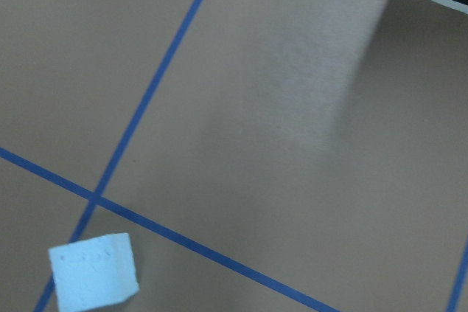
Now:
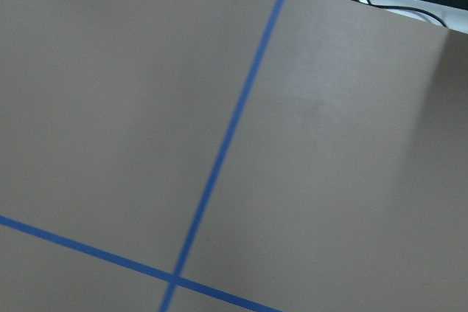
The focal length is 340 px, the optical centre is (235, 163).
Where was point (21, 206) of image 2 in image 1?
out of view
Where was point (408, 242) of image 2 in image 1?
[393, 215]
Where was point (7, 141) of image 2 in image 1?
out of view
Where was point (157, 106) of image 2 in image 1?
[148, 54]
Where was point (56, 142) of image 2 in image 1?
[42, 79]
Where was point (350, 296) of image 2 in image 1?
[328, 266]
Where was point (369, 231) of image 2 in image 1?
[353, 200]
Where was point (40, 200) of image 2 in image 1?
[18, 134]
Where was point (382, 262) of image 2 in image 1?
[365, 233]
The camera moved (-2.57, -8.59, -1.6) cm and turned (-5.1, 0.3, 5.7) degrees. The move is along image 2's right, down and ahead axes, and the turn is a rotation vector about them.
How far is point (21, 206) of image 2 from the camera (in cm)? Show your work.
Match in image 1: out of view, so can't triangulate
Depth ≈ 39.9 cm
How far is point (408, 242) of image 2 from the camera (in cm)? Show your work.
Match in image 1: (393, 215)
Lens distortion: small
With the camera's turn undone = (393, 215) rotated by (5.1, -0.3, -5.7) degrees = (393, 169)
Shift in y = 169 − 242 = -73 px
Pixels from centre = 169 − 163 = 6 px
Depth = (focal length × move down − pixels from centre × move ahead) / shift = (340 × (-8.59) − 6 × (-1.6)) / (-73) = (-2920.6 − (-9.6)) / (-73) = -2911 / (-73) = 39.9 cm
